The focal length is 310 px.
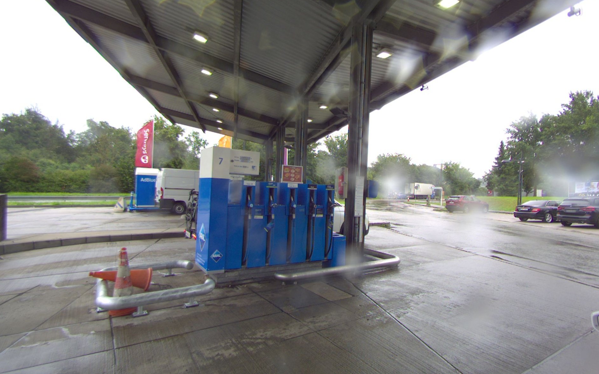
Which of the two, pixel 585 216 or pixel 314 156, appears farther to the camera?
pixel 314 156

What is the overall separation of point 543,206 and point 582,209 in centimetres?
318

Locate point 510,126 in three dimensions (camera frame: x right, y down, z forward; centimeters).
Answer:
(3609, -988, 5339)

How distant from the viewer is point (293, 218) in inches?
211

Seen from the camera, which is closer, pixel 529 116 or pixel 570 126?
pixel 570 126

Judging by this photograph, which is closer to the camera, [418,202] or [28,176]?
[28,176]

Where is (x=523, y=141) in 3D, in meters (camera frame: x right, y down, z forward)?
(33.93, -6.59, 47.28)

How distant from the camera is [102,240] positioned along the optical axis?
26.2ft

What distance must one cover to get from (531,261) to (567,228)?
10990 mm

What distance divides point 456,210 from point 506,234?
1766 centimetres

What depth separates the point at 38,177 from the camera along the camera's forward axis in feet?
118

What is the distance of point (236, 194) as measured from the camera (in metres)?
4.92

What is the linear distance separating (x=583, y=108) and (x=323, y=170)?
38.4m

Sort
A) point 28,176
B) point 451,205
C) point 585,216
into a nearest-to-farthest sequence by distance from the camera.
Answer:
point 585,216 → point 451,205 → point 28,176

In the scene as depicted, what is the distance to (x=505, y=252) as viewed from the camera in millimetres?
7691

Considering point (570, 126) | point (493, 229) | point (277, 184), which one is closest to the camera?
point (277, 184)

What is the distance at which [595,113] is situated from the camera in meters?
39.8

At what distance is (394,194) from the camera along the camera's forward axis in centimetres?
6962

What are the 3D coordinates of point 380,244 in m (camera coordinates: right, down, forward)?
(2.20, 1.50, 8.48)

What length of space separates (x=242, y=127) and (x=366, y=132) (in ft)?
56.1

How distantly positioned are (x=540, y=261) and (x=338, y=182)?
191 inches

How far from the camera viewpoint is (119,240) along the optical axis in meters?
8.13

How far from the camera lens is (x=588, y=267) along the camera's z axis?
246 inches
